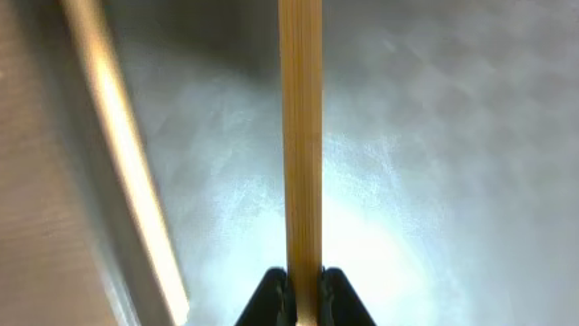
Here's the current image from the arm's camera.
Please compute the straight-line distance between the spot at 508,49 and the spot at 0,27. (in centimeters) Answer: 16.5 centimeters.
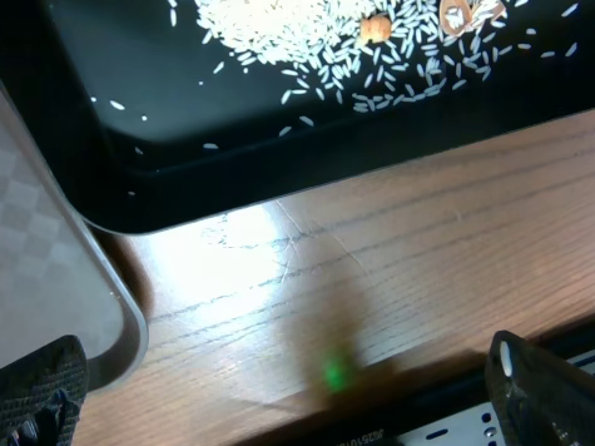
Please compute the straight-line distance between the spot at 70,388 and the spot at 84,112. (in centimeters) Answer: 12.2 centimeters.
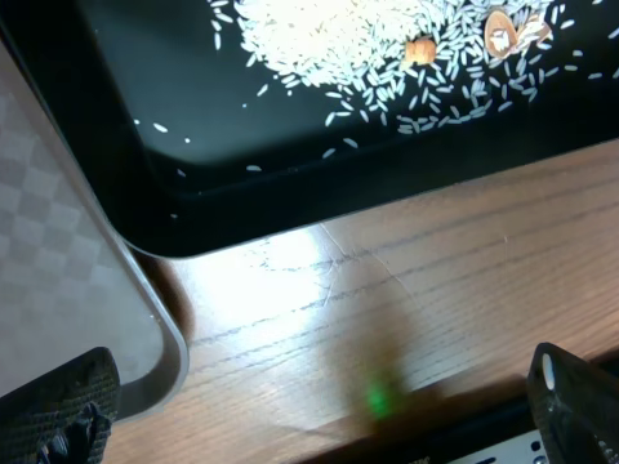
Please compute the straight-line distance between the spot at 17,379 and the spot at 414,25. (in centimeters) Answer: 27.1 centimeters.
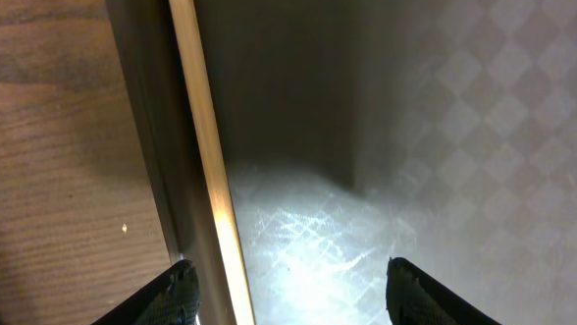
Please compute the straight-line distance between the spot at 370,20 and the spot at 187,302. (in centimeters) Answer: 10.3 centimeters.
